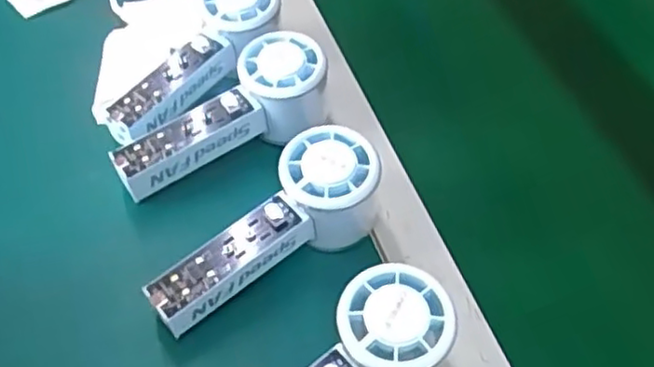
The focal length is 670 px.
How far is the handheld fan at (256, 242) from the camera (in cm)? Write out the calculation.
Endpoints: (175, 337), (370, 143)
Physical size: about 16.2 cm
Size in the image = sqrt((370 - 175)^2 + (337 - 143)^2) = 275 px
Distance = focal length * physical size / size in the image = 670 * 16.2 / 275 = 39.5 cm
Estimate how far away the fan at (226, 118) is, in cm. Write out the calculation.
Endpoints: (115, 171), (326, 62)
Physical size: about 16.1 cm
Size in the image = sqrt((326 - 115)^2 + (171 - 62)^2) = 237 px
Distance = focal length * physical size / size in the image = 670 * 16.1 / 237 = 45.5 cm
